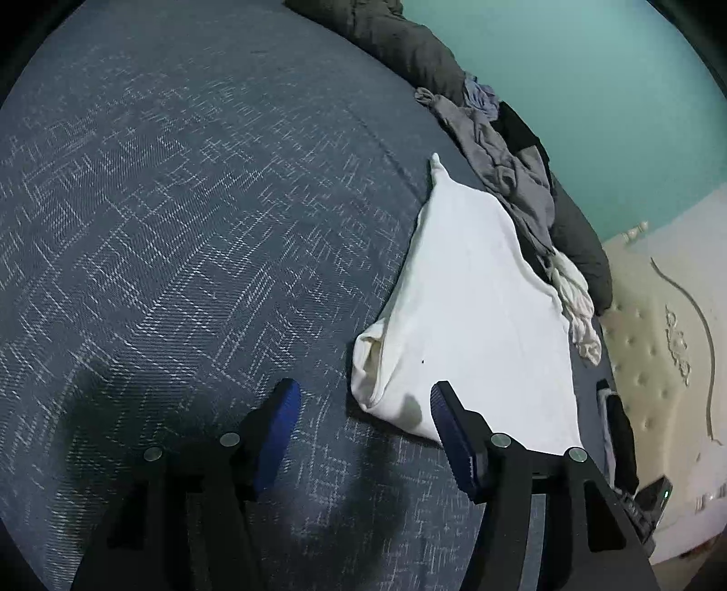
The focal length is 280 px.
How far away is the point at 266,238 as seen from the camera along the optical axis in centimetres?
12.3

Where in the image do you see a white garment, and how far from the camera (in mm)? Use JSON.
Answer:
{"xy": [476, 318], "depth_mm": 208}

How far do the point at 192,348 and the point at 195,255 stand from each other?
0.125 ft

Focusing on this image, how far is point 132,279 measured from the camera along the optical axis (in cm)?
7.6

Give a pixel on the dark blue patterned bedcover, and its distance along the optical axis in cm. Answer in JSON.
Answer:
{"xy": [181, 227], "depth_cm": 9.5}

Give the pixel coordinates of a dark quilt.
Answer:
[400, 42]

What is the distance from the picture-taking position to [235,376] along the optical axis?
0.09 m

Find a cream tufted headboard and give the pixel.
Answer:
(659, 340)

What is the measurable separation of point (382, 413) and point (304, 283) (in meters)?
0.07

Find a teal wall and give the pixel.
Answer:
(591, 91)

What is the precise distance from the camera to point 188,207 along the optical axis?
10.0cm

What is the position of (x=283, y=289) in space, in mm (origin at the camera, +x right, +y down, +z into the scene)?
(-36, -8, 120)

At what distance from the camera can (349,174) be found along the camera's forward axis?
0.19 meters

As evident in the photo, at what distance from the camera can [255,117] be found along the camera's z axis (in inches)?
5.81

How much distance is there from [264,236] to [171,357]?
0.07 metres

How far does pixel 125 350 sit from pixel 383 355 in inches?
4.28

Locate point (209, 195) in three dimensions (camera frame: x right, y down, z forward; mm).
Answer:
(-72, -53, 109)

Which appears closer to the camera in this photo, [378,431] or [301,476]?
[301,476]

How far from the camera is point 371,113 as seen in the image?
0.28 meters

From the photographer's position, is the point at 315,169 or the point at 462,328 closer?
the point at 315,169

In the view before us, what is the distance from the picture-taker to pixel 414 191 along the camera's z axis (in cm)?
24.6
